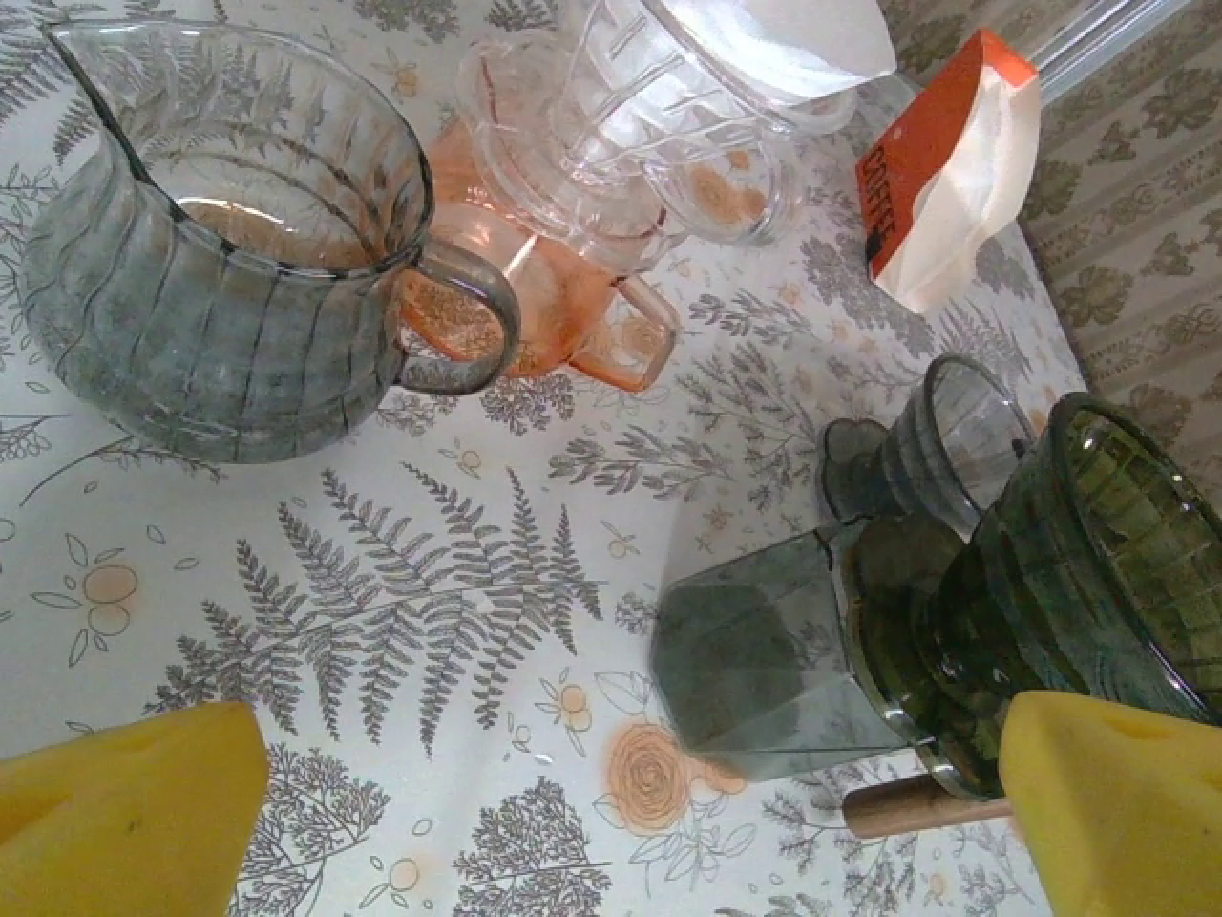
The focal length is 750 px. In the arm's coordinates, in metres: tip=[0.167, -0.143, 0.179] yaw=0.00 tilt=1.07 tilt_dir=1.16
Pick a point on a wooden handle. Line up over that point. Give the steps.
Wooden handle: at (902, 807)
Spot straight below the gripper: (294, 800)
Offset right in the picture ≈ 0.225 m
Offset up in the picture ≈ 0.001 m
Picture right, in the arm's axes = (cos(yaw), sin(yaw)) = (cos(0.00), sin(0.00)) = (1.000, 0.000)
Picture up, in the arm's axes = (-sin(yaw), cos(yaw)) = (0.000, 1.000)
Move = offset right * picture right + offset up * picture up = 0.225 * (1.000, 0.000) + 0.001 * (0.000, 1.000) = (0.225, 0.001) m
New position = tip + move = (0.167, -0.143) + (0.225, 0.001) = (0.392, -0.142) m
Distance to move = sqrt(0.225^2 + 0.001^2) = 0.225 m
Lined up to begin with (within 0.02 m)? 0.225 >= 0.02, so no
